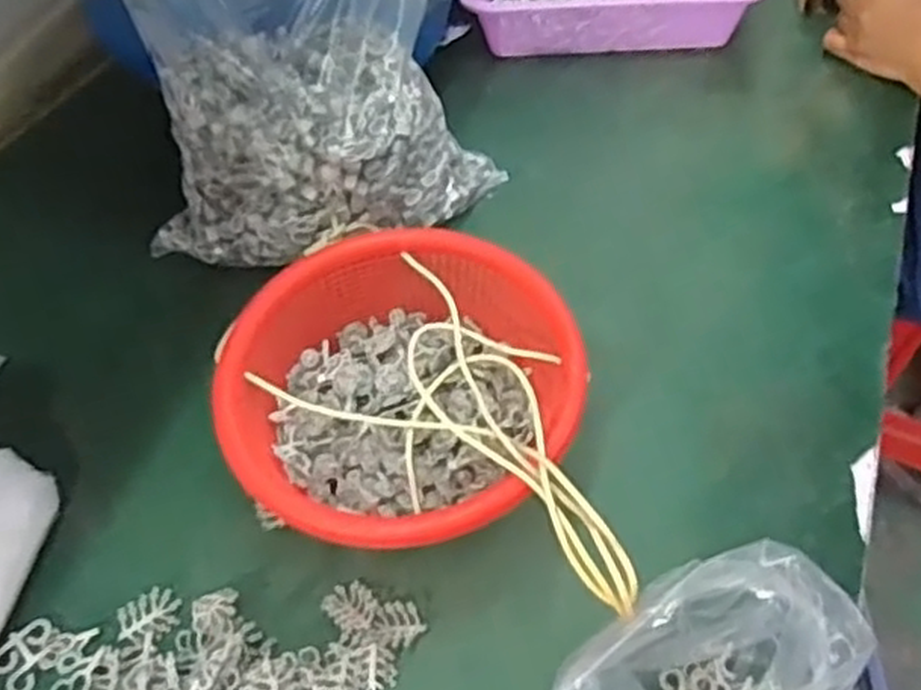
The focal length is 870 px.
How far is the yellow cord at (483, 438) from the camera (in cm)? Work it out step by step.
Edges: (245, 373), (634, 611)
Physical size ≈ 27.0 cm
Apparent size = √((634 − 245)² + (611 − 373)²) = 456 px
Depth = focal length × physical size / apparent size = 870 × 27.0 / 456 = 51.5 cm
